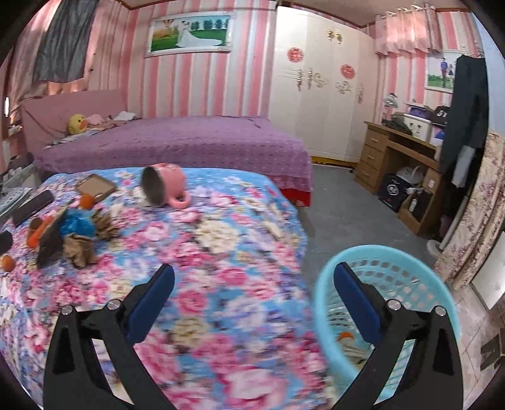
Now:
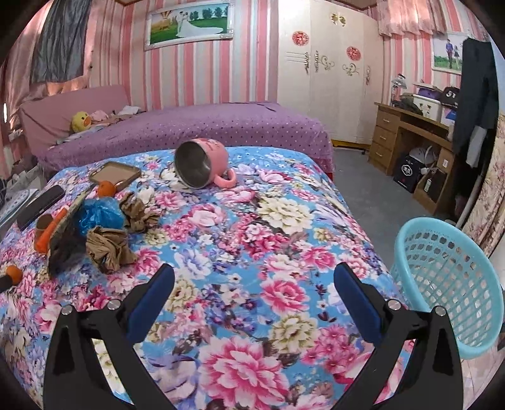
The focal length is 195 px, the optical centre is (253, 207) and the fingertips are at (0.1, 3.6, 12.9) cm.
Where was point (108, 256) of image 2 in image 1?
[78, 256]
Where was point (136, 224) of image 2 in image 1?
[102, 234]
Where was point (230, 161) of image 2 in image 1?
[191, 183]
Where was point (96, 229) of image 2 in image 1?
[71, 235]
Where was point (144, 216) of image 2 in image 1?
[108, 227]
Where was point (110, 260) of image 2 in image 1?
[79, 258]
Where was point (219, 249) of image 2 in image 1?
[157, 260]
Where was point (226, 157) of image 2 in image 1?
[182, 181]
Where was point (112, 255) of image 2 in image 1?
[80, 255]
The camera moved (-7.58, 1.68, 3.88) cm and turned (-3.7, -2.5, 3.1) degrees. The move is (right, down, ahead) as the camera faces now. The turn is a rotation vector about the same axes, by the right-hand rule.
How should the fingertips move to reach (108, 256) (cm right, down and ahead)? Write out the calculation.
In image 1: (78, 256)
Lens distortion: too large to triangulate
Depth ≈ 13.6 cm
Right of the camera ≈ -13.1 cm
Down from the camera ≈ 4.5 cm
From the fingertips = (right, down, depth) - fingertips = (-13.1, 4.5, 13.6) - (0.1, 3.6, 12.9) = (-13.2, 0.9, 0.7) cm
If I closed now, would that point be between the fingertips? no
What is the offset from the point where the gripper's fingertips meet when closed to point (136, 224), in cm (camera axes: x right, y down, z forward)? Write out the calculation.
In image 1: (102, 234)
Lens distortion: too large to triangulate
Depth ≈ 19.6 cm
Right of the camera ≈ -13.5 cm
Down from the camera ≈ 2.0 cm
From the fingertips = (right, down, depth) - fingertips = (-13.5, 2.0, 19.6) - (0.1, 3.6, 12.9) = (-13.6, -1.6, 6.7) cm
If I closed now, would that point be between the fingertips? no
